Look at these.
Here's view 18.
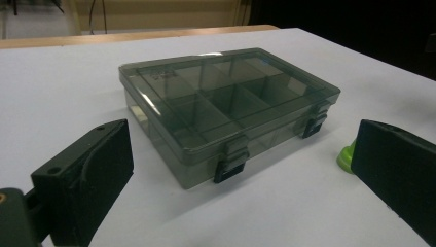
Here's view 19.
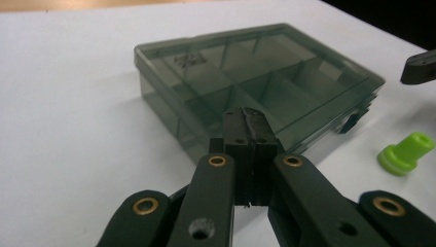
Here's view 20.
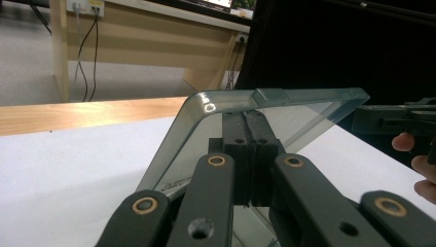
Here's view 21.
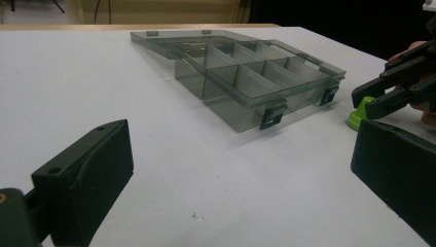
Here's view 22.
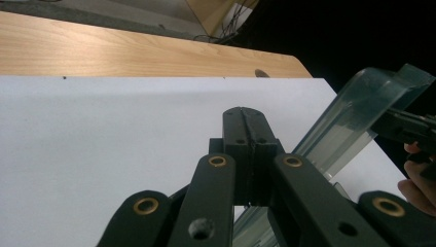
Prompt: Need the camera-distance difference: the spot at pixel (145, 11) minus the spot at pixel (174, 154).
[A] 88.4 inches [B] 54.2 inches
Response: B

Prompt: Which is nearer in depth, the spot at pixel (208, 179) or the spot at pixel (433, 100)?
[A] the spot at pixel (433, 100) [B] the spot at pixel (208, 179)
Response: B

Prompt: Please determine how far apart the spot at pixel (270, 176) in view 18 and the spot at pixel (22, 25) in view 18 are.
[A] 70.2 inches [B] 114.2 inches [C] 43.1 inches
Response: B

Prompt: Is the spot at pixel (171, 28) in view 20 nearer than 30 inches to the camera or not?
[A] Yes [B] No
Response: B

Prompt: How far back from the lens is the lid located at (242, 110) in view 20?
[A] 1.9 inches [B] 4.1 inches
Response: B

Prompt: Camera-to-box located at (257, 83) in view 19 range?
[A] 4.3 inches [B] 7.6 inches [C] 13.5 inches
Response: B

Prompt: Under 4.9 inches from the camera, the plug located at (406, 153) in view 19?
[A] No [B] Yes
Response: A

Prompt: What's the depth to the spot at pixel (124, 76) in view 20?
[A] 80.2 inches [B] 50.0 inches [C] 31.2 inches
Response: A

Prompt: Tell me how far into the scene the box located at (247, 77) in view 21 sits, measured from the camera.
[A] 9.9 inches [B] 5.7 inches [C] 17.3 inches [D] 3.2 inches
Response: A

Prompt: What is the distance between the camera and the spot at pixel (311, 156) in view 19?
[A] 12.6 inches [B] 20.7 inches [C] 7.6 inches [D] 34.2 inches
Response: C

